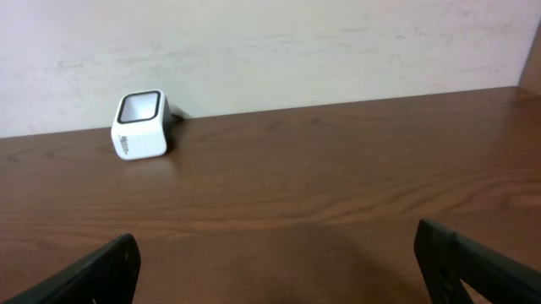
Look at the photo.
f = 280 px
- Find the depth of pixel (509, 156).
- approx. 39.9 centimeters
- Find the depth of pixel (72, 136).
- approx. 59.5 centimeters
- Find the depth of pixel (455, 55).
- approx. 55.9 centimeters
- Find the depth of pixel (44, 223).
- approx. 36.5 centimeters
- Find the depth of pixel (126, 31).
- approx. 52.1 centimeters
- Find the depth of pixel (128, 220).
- approx. 35.5 centimeters
